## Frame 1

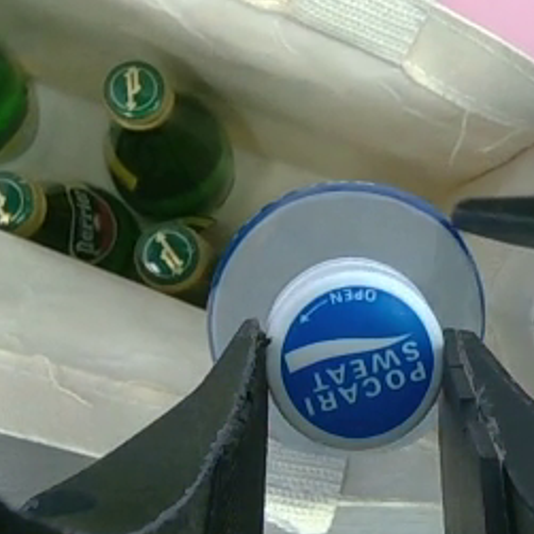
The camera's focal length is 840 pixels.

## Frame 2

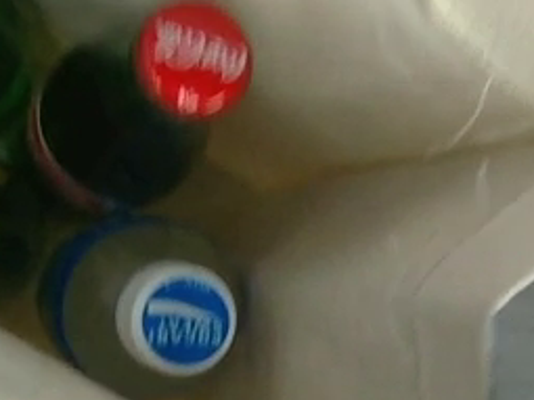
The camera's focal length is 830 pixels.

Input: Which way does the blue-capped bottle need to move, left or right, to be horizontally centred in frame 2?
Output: right
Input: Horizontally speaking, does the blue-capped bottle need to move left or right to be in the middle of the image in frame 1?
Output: left
